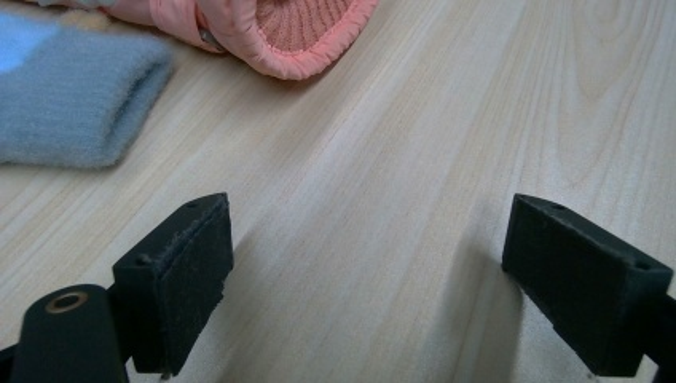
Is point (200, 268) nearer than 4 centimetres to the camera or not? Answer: No.
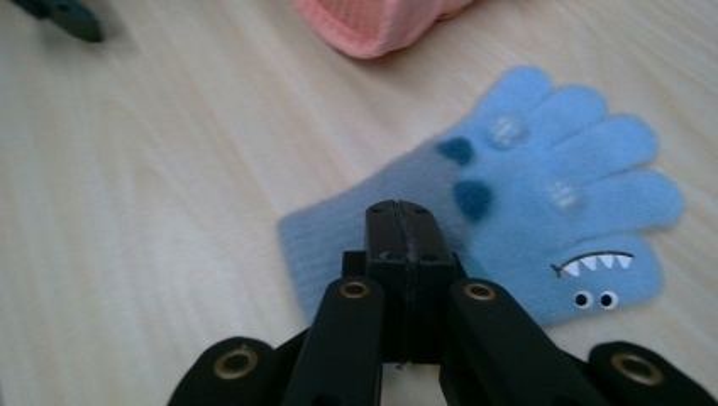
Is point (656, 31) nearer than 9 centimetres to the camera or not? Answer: No.
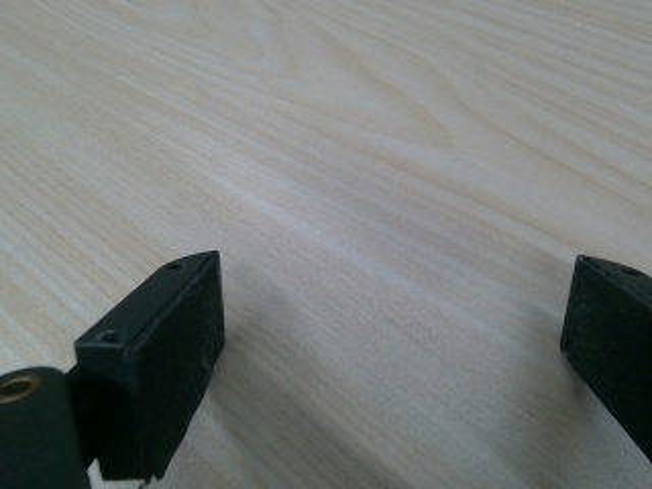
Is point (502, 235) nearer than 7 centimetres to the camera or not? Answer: No.
